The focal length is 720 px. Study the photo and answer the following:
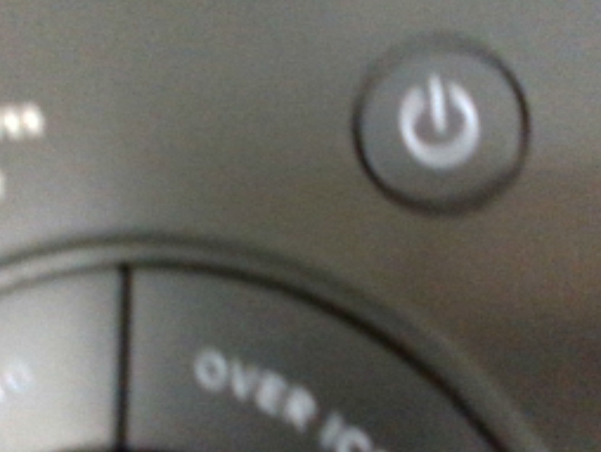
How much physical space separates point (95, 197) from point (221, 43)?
0.02 m

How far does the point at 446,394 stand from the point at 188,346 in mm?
18

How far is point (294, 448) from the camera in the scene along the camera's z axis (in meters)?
0.05

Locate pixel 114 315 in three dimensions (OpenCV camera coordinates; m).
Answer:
(-0.014, 0.007, 0.053)

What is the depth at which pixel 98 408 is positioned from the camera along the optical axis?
52 mm

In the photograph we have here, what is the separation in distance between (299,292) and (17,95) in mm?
29

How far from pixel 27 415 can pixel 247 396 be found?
0.02 m

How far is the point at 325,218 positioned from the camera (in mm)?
54

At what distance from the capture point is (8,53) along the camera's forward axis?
0.06m

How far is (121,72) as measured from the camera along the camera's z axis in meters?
0.06

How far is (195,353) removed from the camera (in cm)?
5.2

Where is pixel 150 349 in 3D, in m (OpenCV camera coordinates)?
(-0.011, 0.009, 0.053)

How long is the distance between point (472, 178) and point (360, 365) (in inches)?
0.61

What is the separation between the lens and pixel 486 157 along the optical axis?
0.05 m

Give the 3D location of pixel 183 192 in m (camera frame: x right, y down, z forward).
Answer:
(-0.009, -0.003, 0.056)

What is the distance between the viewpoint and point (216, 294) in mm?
53

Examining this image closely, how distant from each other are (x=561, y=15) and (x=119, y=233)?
3.7cm

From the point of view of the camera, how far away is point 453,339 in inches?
1.98
